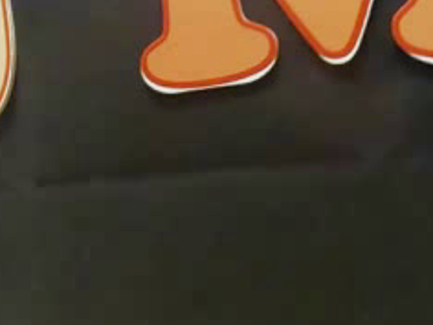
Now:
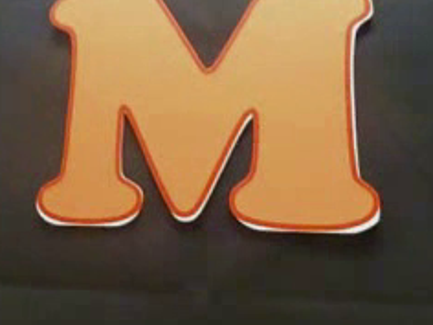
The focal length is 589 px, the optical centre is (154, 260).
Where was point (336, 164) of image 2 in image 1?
out of view
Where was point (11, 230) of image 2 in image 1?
[119, 111]
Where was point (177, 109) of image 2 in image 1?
out of view
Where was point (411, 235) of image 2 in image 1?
out of view
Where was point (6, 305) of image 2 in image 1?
[133, 206]
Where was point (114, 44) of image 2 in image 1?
out of view
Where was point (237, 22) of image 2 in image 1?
out of view
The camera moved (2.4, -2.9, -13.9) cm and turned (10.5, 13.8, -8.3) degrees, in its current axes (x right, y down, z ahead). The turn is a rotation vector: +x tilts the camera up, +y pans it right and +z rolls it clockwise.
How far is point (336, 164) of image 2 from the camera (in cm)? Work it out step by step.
Match in image 1: out of view, so can't triangulate
Estimated depth ≈ 56.3 cm
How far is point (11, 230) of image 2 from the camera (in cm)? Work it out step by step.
Match in image 1: (119, 111)
Lens distortion: too large to triangulate
Estimated depth ≈ 65.3 cm
